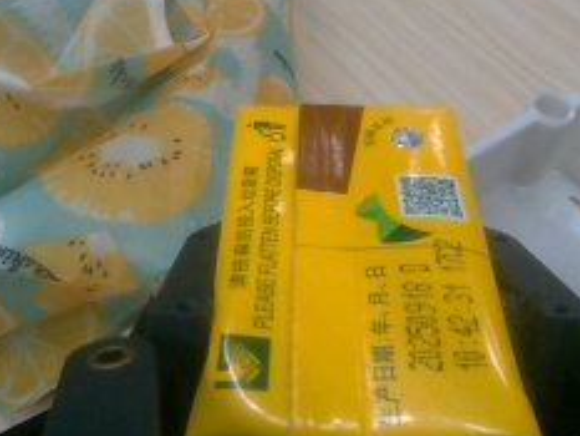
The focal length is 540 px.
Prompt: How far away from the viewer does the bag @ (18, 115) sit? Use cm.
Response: approximately 16.0 centimeters

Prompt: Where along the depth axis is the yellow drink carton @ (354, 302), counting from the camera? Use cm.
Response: approximately 7.7 centimeters

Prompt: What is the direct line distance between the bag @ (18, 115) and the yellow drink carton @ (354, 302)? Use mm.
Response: approximately 128 millimeters

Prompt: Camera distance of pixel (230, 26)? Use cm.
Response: approximately 19.9 centimeters

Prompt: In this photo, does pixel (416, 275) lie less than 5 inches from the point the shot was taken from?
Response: yes

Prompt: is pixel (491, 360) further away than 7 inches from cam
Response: no

